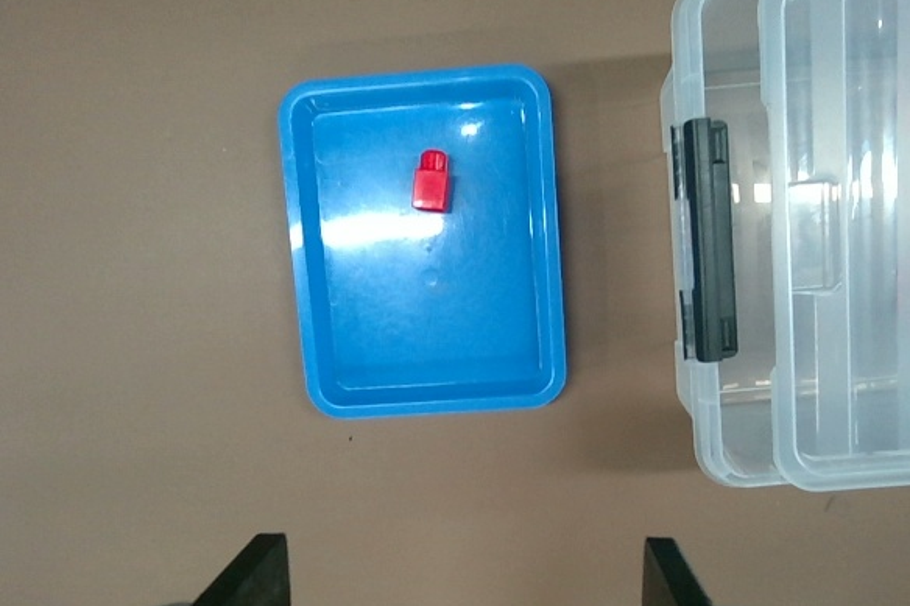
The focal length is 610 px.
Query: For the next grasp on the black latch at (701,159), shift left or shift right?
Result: right
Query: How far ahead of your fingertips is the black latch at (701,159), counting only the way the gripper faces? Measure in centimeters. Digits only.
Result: 28.5
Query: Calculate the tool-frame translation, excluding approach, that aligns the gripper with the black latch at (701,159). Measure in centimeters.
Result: 15.3 right / 17.1 up
